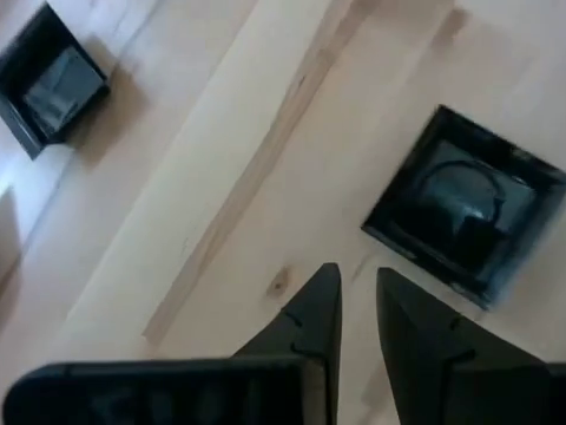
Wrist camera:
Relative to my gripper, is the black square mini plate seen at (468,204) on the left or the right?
right
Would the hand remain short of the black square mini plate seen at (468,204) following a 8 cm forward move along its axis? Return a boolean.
false
